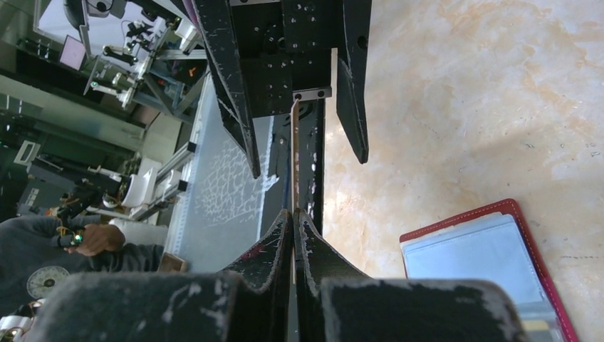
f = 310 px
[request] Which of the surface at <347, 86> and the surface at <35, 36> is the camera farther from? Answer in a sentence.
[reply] The surface at <35, 36> is further away.
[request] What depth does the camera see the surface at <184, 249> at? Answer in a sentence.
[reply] Its depth is about 71.1 cm.
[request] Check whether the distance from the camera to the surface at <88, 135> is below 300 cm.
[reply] Nope.
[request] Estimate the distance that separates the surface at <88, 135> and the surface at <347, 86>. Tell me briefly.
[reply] 609.2 cm
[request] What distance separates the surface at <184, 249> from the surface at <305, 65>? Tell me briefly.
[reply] About 60.0 cm, straight-line.
